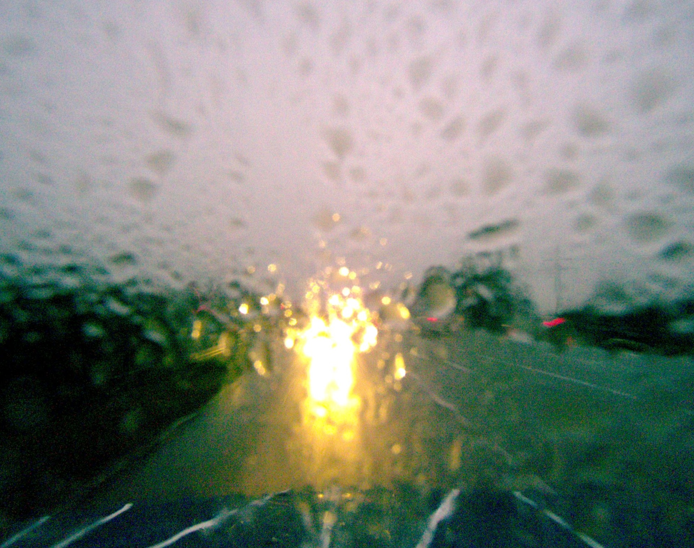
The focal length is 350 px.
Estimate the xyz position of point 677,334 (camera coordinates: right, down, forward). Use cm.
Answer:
(2152, 400, 2317)

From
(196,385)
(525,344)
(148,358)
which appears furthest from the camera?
(525,344)

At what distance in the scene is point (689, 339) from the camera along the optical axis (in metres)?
22.7

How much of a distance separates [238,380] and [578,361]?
1017 cm

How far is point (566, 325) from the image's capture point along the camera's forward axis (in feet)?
81.3

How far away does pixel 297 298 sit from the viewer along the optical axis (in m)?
38.6

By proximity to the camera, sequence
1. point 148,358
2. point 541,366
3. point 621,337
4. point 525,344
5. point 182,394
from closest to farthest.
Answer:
1. point 182,394
2. point 541,366
3. point 148,358
4. point 525,344
5. point 621,337

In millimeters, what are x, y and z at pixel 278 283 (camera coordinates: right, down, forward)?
(-7644, 1133, 38332)

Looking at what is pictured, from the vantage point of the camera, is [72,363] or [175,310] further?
[175,310]

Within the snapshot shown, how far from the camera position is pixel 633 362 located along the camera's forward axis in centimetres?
1039

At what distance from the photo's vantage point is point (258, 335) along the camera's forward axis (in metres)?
25.3

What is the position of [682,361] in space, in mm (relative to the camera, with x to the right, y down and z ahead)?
(9560, 2515, 10057)

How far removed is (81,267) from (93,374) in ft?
15.1

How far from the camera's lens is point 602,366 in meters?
9.73

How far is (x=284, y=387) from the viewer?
25.4 ft

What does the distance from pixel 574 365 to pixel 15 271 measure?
14.8 meters

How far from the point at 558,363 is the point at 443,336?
373 inches

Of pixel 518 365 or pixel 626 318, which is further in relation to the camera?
pixel 626 318

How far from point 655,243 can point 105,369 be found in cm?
1163

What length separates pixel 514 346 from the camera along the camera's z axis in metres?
16.3

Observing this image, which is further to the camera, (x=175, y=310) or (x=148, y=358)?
(x=175, y=310)

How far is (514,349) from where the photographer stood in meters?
14.2

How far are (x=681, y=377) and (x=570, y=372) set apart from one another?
213cm
